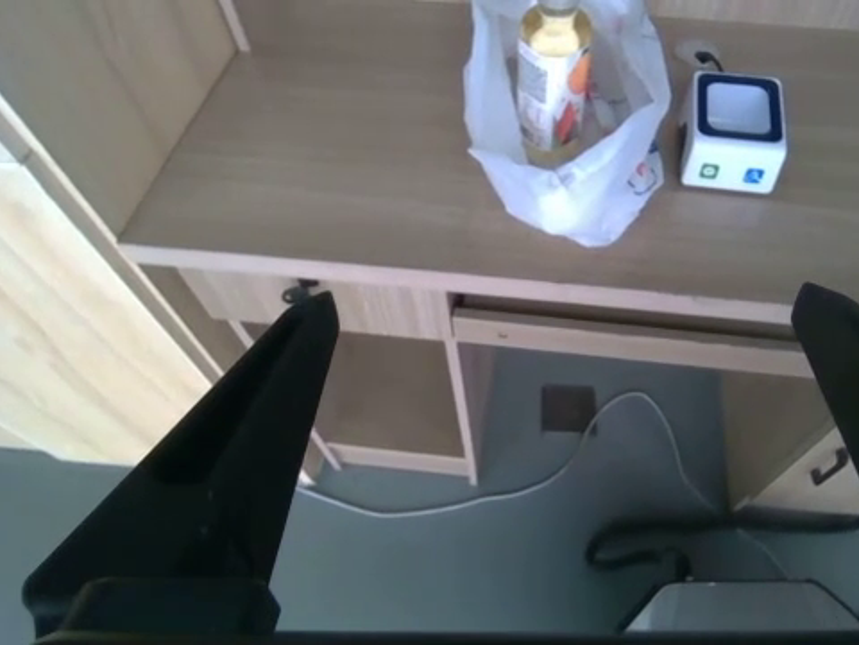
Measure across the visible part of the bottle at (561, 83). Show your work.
True size ~ 6.5 cm
Opposite edges: (518, 83), (587, 83)
Size in pixels = 587 - 518 = 69 px
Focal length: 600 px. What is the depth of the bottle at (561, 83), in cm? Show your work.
Depth = focal length * true size / size in pixels = 600 * 6.5 / 69 = 56.5 cm
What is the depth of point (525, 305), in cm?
62.4
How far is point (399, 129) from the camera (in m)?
0.644
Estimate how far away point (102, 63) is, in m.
0.517
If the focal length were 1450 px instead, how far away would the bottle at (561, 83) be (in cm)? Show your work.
Depth = focal length * true size / size in pixels = 1450 * 6.5 / 69 = 136.6 cm
